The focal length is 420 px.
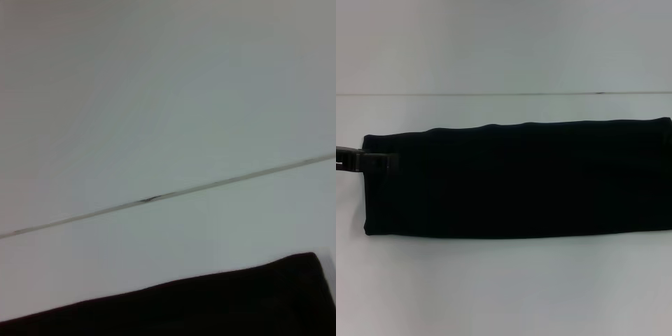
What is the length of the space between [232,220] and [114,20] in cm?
38.6

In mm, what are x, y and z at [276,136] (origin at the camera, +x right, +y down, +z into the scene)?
(81, -24, 311)

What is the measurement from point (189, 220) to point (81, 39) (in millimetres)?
365

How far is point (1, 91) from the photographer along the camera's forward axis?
537 mm

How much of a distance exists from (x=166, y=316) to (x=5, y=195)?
20.8cm

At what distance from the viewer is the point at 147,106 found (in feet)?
1.311

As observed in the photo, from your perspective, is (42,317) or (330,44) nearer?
(42,317)

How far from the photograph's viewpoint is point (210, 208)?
287mm

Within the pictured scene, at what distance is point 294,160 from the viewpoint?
28.9cm

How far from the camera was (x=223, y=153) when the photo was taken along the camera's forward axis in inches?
12.57

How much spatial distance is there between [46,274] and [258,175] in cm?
16.3

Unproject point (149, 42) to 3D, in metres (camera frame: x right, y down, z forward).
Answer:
(-0.021, -0.143, 0.487)

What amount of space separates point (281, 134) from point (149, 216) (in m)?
0.114

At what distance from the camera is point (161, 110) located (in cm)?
38.8

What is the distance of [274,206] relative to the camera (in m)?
0.269

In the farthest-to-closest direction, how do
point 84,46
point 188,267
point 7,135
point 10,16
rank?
1. point 10,16
2. point 84,46
3. point 7,135
4. point 188,267

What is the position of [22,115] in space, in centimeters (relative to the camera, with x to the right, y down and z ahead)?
(-15.8, -5.8, 47.6)

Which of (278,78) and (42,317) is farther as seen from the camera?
(278,78)

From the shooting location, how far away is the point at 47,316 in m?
0.276

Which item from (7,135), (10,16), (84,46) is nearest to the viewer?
(7,135)

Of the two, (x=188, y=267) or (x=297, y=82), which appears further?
(x=297, y=82)

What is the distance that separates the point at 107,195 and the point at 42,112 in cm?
17.6

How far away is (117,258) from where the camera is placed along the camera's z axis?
28.8 cm
